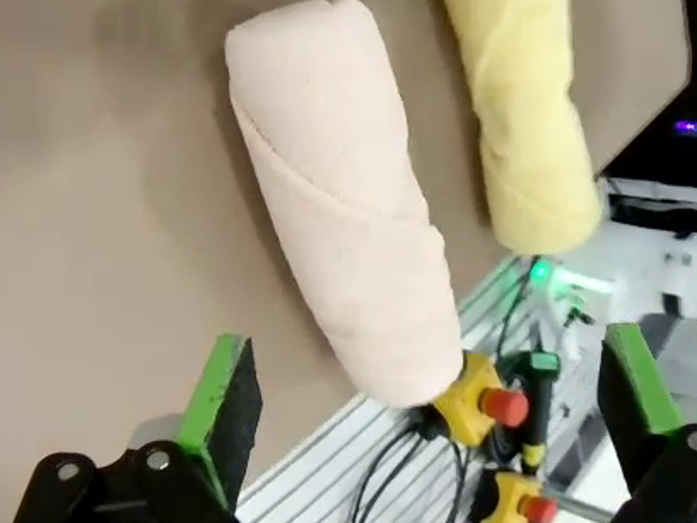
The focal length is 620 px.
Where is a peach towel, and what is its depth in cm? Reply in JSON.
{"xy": [345, 197], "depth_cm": 27.1}
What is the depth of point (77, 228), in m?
0.243
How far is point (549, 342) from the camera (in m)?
0.790
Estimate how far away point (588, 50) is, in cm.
57.7
